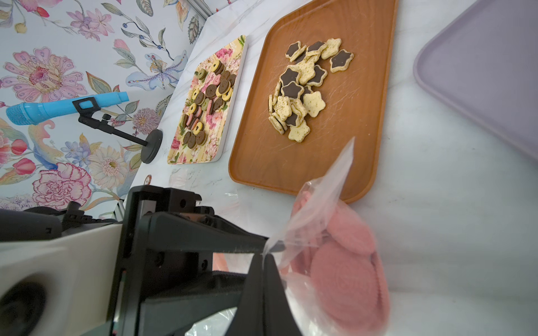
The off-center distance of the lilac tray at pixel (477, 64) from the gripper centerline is 18.6 cm to the right.
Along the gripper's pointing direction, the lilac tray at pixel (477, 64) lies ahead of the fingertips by 12.0 cm.
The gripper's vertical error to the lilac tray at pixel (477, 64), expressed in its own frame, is 8.5 cm up.
